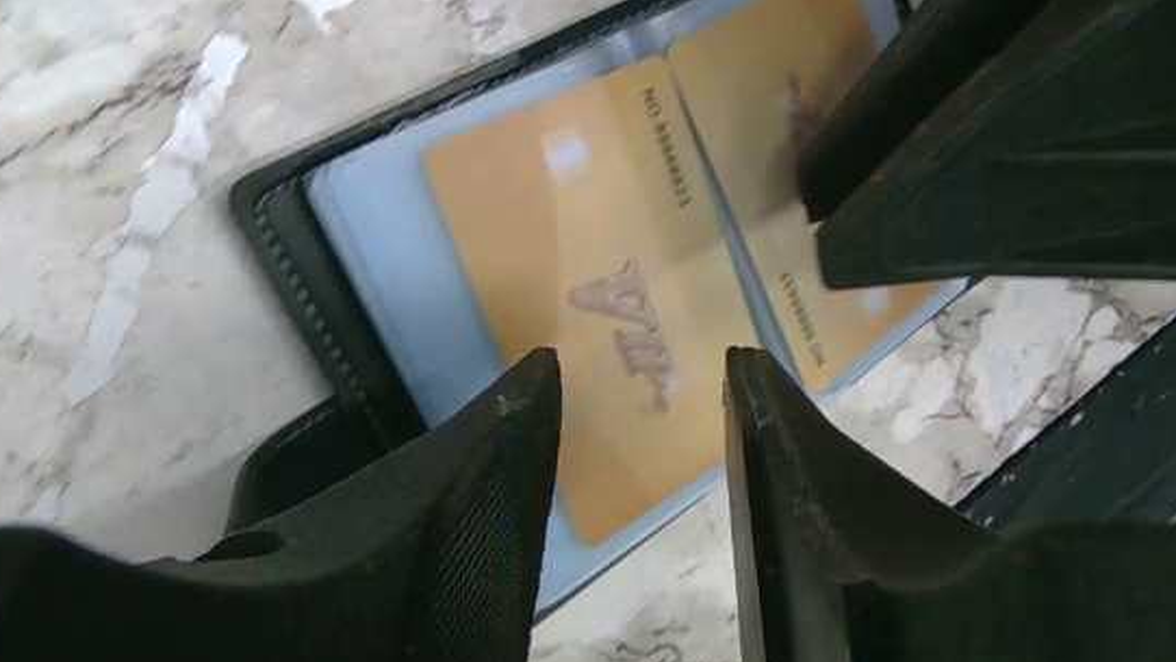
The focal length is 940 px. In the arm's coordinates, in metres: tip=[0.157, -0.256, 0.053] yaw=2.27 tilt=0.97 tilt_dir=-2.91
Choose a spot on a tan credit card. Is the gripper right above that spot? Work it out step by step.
Tan credit card: pixel (573, 189)
Where the gripper would land: (524, 335)
Error right in the picture ≈ 0.007 m
Error up in the picture ≈ 0.028 m
Picture right, in the arm's axes = (cos(yaw), sin(yaw)) = (cos(2.27), sin(2.27)) = (-0.644, 0.765)
Picture up, in the arm's axes = (-sin(yaw), cos(yaw)) = (-0.765, -0.644)
Move = error right * picture right + error up * picture up = 0.007 * (-0.644, 0.765) + 0.028 * (-0.765, -0.644) = (-0.026, -0.013) m
Target = tip + move = (0.157, -0.256) + (-0.026, -0.013) = (0.131, -0.269) m
Distance to move = sqrt((-0.026)^2 + (-0.013)^2) = 0.029 m
Lined up (within 0.02 m)? 0.029 >= 0.02, so no
